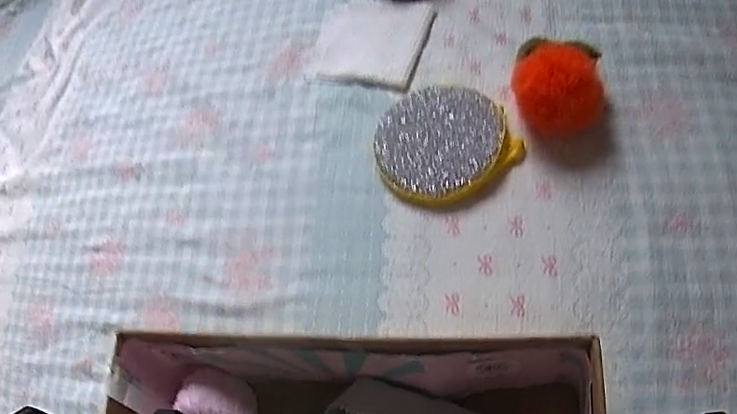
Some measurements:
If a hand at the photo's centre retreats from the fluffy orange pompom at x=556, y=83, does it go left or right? left
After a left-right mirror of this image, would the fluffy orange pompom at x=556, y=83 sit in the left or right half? left
